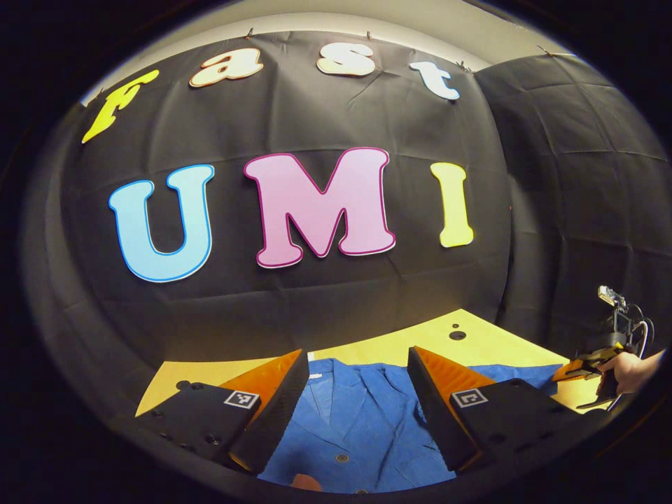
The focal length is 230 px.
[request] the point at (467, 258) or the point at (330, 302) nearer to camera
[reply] the point at (330, 302)
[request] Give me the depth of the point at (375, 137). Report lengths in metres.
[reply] approximately 0.573 meters
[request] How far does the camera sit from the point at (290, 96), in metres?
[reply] approximately 0.492 meters
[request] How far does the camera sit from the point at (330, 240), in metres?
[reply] approximately 0.585 meters
